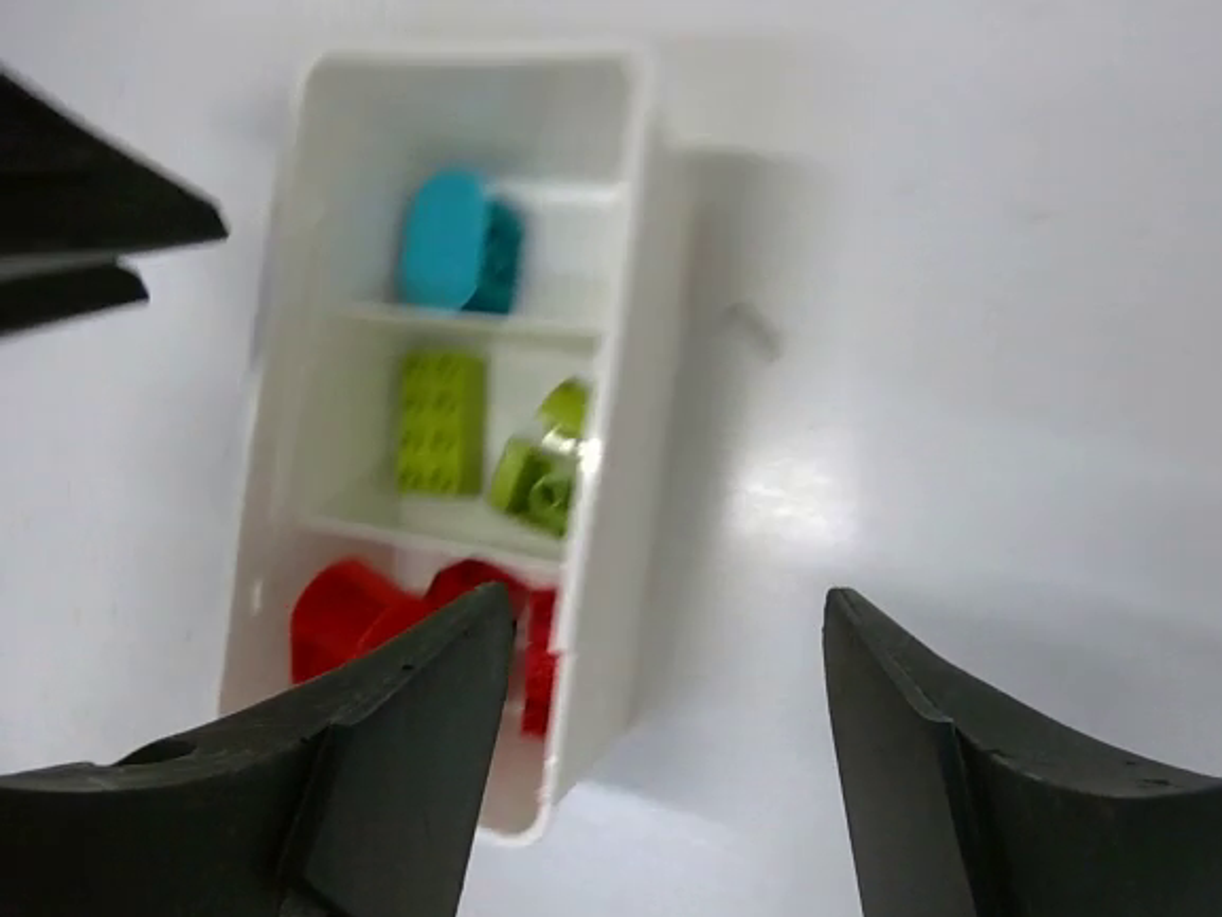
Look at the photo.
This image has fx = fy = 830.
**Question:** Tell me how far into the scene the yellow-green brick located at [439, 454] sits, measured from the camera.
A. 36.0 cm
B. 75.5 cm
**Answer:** A

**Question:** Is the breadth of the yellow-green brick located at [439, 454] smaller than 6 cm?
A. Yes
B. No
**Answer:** A

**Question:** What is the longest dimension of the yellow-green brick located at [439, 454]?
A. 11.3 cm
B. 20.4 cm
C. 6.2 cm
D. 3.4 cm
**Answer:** C

